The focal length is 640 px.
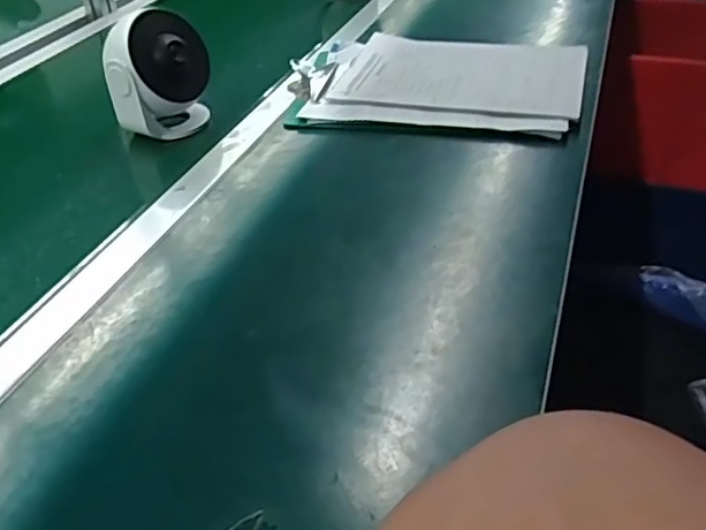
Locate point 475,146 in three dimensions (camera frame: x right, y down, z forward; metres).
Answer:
(0.129, -0.125, 0.689)

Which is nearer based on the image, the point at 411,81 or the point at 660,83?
the point at 411,81

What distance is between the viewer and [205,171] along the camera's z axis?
2.227 feet

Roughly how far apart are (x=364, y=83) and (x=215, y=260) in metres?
0.355

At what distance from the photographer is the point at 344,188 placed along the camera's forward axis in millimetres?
641

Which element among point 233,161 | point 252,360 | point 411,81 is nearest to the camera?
point 252,360

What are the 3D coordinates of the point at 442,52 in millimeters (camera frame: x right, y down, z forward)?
(120, -284, 866)

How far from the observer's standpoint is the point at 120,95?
2.302 ft

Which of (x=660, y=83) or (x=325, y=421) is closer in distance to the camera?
(x=325, y=421)

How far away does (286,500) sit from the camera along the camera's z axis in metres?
0.370

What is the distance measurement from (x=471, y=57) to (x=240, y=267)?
0.475 metres

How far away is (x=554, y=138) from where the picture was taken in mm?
687

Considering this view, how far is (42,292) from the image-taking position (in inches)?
21.03

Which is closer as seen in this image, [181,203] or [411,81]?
[181,203]

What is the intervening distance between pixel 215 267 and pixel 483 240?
233mm

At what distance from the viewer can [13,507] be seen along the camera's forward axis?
0.378 meters

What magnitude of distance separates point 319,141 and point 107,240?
25.3 centimetres

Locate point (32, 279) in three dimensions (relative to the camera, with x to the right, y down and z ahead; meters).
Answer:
(-0.274, 0.012, 0.542)

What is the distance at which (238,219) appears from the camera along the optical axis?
601 millimetres

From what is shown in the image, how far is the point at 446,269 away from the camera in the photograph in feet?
1.763

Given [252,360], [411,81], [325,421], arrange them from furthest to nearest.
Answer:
[411,81]
[252,360]
[325,421]

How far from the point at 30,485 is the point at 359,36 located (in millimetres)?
741

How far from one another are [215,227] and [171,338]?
0.138 m
